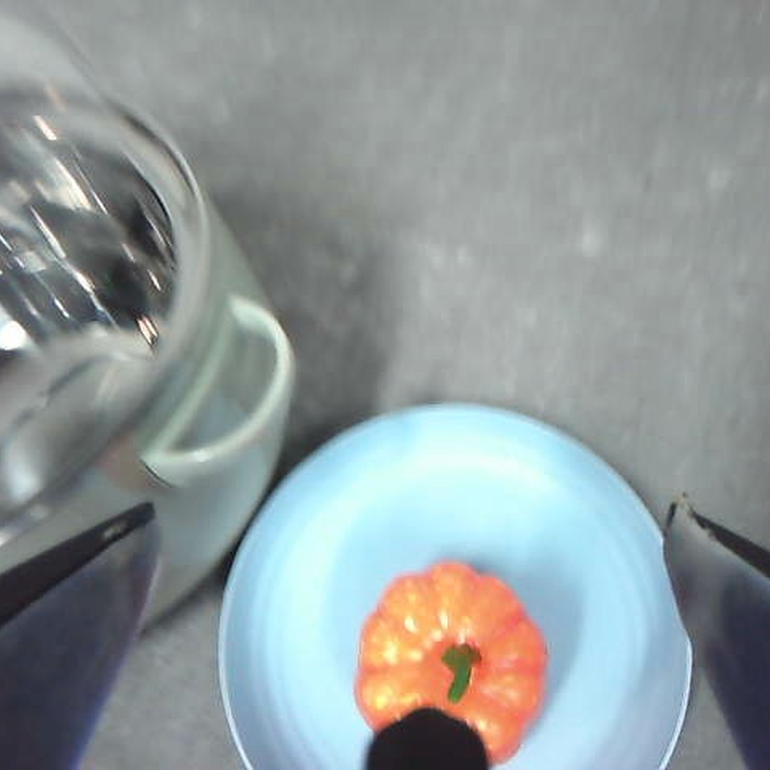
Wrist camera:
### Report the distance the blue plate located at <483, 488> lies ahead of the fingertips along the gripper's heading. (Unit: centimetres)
19.5 centimetres.

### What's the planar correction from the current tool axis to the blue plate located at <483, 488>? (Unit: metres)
It's 0.034 metres right and 0.103 metres down.

